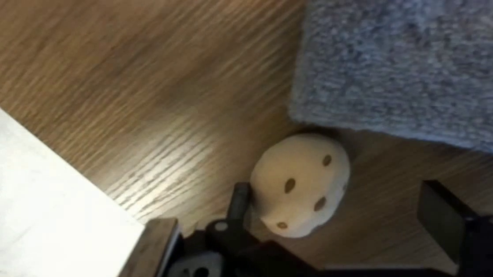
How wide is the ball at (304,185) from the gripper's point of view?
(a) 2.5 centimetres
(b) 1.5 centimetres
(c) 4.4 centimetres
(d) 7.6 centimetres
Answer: (c)
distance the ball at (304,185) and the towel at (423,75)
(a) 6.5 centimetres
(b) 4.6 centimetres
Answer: (a)
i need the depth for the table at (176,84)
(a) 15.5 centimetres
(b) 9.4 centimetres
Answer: (a)
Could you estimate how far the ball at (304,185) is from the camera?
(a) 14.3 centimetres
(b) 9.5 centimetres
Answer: (a)
